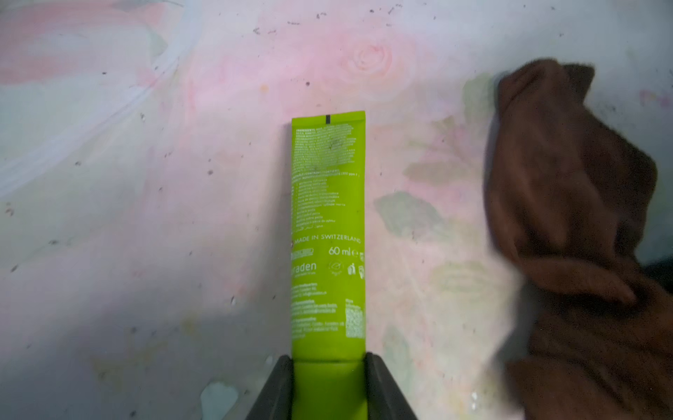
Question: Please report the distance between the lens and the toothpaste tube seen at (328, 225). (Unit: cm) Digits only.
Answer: 10.1

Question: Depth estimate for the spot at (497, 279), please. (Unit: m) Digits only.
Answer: 0.143

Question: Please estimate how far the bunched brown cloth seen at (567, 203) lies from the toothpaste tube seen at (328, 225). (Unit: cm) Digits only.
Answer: 15.3

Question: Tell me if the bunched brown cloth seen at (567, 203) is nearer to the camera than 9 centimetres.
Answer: No.

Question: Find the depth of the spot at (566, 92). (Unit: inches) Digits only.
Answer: 6.8

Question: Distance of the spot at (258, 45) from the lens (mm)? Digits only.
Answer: 179

